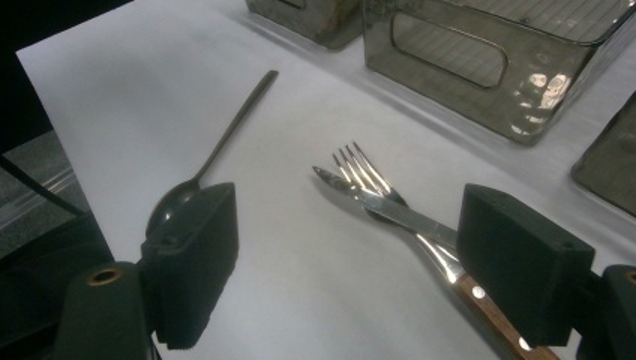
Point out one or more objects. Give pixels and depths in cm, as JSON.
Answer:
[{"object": "fork", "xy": [363, 176], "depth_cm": 22.0}, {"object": "wooden-handled knife", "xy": [405, 218], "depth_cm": 19.0}]

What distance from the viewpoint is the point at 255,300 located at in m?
0.18

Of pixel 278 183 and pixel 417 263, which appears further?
pixel 278 183

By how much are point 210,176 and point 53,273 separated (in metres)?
0.16

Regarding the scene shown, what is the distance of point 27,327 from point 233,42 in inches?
11.50

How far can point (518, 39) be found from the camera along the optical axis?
17.0cm

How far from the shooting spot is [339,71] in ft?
0.94

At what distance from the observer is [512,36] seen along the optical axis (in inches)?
6.76

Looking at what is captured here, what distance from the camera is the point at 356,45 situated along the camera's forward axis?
304mm

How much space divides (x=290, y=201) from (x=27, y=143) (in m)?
1.58

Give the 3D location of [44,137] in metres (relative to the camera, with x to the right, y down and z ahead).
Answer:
(-1.096, -0.171, 1.297)

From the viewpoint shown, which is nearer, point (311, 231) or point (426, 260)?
point (426, 260)

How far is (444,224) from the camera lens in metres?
0.19

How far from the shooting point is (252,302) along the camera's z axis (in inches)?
7.19

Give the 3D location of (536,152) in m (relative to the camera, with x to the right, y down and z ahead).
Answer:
(0.142, -0.018, 0.211)

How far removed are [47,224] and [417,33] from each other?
50.87 inches

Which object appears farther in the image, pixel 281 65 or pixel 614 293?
pixel 281 65

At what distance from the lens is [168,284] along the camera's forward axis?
64mm
